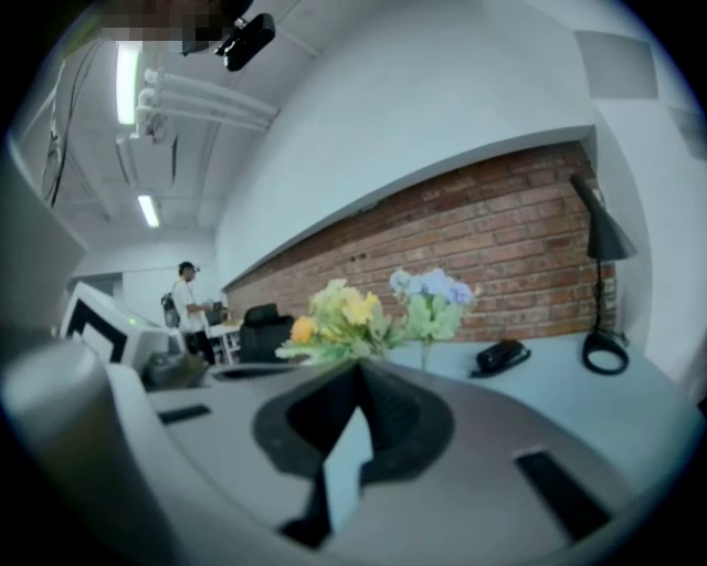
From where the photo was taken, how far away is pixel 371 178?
2.033 ft

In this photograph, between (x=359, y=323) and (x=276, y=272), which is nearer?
(x=359, y=323)

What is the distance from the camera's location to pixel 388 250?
762 mm

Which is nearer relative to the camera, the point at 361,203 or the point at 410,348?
the point at 410,348

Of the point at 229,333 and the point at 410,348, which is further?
the point at 229,333

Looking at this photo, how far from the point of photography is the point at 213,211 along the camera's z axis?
9.656 feet

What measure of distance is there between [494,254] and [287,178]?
127.7cm

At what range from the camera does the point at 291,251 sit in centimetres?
128.9

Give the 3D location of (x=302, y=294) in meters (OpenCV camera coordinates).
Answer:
(-0.436, 0.139, 1.244)

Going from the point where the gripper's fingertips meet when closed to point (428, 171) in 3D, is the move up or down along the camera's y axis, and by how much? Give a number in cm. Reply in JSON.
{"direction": "up", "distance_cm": 43.4}

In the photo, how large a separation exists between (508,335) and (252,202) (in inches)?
86.63

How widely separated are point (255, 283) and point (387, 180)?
2.018m

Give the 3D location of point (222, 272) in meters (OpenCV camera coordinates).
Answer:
(-2.875, -0.090, 2.938)

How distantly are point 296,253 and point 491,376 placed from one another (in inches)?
51.85

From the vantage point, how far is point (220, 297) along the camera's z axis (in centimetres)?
340.7

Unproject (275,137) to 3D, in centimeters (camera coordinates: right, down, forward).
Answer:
(-75.0, -126.5, 114.9)

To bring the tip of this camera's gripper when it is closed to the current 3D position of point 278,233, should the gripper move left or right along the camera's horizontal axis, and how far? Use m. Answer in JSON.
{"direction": "left", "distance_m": 0.578}

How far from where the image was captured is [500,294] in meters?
0.487

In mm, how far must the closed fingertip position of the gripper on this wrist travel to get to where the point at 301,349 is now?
149

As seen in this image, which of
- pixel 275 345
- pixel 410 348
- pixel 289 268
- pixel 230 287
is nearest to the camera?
pixel 410 348

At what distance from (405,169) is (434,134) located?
0.169 metres

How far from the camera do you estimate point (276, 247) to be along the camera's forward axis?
1.165 m

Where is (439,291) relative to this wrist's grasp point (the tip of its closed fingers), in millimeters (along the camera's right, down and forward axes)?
(145, -28, 158)

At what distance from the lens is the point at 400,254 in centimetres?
72.6

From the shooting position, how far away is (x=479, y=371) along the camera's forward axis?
0.359 meters

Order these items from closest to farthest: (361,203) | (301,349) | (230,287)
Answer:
1. (301,349)
2. (361,203)
3. (230,287)

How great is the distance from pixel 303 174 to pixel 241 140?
179.3cm
